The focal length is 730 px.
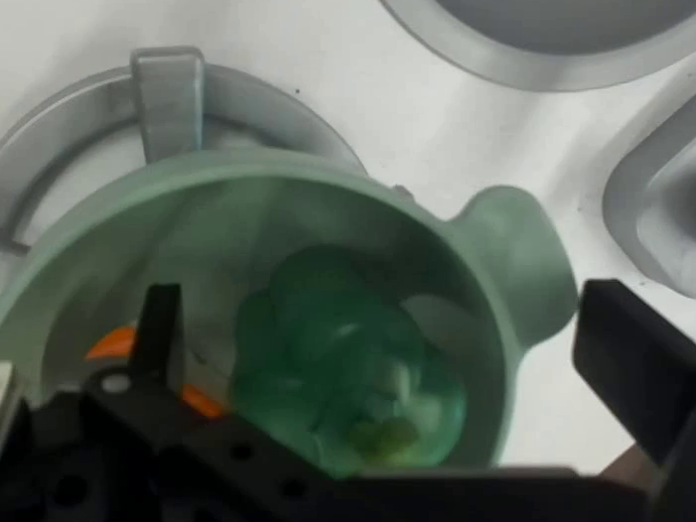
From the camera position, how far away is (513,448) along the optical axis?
0.270 metres

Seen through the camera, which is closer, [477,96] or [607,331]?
[607,331]

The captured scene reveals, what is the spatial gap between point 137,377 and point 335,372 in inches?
1.84

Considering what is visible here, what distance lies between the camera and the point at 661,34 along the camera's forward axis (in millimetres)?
225

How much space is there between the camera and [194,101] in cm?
17.7

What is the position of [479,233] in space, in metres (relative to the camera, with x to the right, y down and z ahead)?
(0.027, -0.006, 0.155)

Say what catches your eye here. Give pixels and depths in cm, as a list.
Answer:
- pale green bowl [254,164]: 13.1 cm
- green pepper [324,353]: 15.1 cm

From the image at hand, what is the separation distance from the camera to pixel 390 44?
0.208 meters

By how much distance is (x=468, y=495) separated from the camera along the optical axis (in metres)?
0.096

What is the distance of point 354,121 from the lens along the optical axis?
213 mm

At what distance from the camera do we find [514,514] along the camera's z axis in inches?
3.66

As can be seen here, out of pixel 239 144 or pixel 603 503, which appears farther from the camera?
pixel 239 144

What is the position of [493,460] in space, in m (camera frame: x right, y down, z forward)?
(0.030, 0.042, 0.162)

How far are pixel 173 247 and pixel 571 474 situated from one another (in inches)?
4.05

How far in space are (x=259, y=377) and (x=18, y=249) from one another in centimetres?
7.6

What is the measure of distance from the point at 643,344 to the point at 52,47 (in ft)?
0.508

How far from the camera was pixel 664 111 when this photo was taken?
23.7 cm

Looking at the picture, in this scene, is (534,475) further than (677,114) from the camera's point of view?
No
